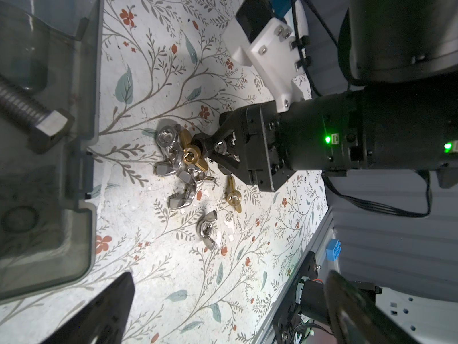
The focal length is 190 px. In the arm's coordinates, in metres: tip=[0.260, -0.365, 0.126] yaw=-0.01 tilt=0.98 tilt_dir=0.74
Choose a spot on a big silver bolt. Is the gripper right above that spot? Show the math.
Big silver bolt: at (13, 98)
Spot straight below the gripper: (132, 248)
Gap right in the picture: about -0.078 m
Gap up in the picture: about 0.091 m
Picture right, in the arm's axes = (cos(yaw), sin(yaw)) = (cos(-0.01), sin(-0.01)) = (1.000, -0.010)
Picture up, in the arm's axes = (-sin(yaw), cos(yaw)) = (0.010, 1.000)
Move = gap right * picture right + gap up * picture up = -0.078 * (1.000, -0.010) + 0.091 * (0.010, 1.000) = (-0.077, 0.092) m
New position = tip + move = (0.260, -0.365) + (-0.077, 0.092) = (0.183, -0.273) m
Length of the move = sqrt((-0.077)^2 + 0.092^2) = 0.120 m
Lined up (within 0.02 m)? 0.120 >= 0.02, so no
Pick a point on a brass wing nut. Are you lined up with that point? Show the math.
Brass wing nut: at (192, 155)
Spot straight below the gripper: (132, 248)
Gap right in the picture: about 0.051 m
Gap up in the picture: about 0.084 m
Picture right, in the arm's axes = (cos(yaw), sin(yaw)) = (cos(-0.01), sin(-0.01)) = (1.000, -0.010)
Picture up, in the arm's axes = (-sin(yaw), cos(yaw)) = (0.010, 1.000)
Move = gap right * picture right + gap up * picture up = 0.051 * (1.000, -0.010) + 0.084 * (0.010, 1.000) = (0.052, 0.083) m
New position = tip + move = (0.260, -0.365) + (0.052, 0.083) = (0.312, -0.282) m
Length of the move = sqrt(0.052^2 + 0.083^2) = 0.098 m
Lined up (within 0.02 m)? 0.098 >= 0.02, so no
